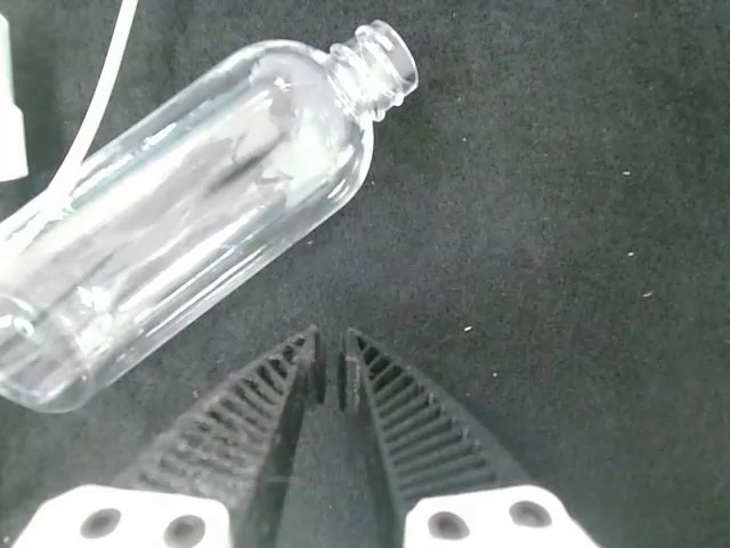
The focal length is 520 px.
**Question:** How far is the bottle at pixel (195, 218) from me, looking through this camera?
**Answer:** 11.8 cm

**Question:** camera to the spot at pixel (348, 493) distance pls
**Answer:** 13.9 cm

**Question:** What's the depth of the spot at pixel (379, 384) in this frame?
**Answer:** 11.1 cm

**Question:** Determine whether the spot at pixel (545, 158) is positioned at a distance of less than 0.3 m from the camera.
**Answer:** yes

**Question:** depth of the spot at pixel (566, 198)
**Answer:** 13.5 cm

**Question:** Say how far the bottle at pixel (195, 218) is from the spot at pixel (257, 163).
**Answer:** 1.9 cm

